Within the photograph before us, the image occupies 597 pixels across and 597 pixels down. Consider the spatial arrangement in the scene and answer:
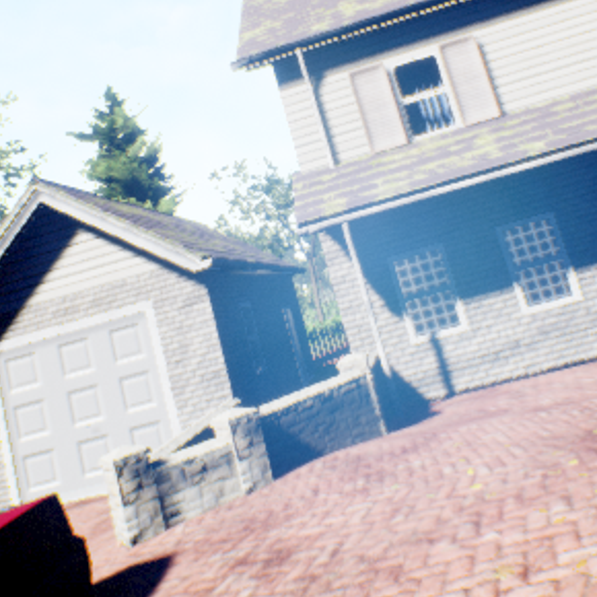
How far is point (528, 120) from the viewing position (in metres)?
11.2

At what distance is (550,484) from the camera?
565 centimetres

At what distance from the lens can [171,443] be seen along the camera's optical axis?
9.25 metres

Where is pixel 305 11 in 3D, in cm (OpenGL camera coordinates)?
(16, 613, -1315)

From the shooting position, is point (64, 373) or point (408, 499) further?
point (64, 373)

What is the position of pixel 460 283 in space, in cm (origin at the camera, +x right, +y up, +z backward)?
(289, 36, -1184)

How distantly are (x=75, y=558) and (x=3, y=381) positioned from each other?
8.41 metres

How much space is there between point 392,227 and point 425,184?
1.47 m

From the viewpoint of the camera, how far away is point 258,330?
51.8ft

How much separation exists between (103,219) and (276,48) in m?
4.55

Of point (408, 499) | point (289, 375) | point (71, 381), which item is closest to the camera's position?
point (408, 499)

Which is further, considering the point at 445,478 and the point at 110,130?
the point at 110,130

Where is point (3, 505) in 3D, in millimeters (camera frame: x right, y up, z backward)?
(-5527, -3716, -13301)

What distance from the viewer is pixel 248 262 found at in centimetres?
1447

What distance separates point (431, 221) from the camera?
1186cm

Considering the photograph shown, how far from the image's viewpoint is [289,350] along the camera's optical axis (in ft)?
61.7

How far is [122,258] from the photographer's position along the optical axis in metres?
12.8

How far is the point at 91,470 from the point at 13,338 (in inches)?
115

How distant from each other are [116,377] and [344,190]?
18.5 feet

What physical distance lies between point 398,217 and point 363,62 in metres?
3.02

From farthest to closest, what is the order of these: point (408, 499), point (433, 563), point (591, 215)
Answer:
point (591, 215)
point (408, 499)
point (433, 563)

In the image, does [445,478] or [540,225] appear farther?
[540,225]

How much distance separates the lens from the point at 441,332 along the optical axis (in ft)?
39.1
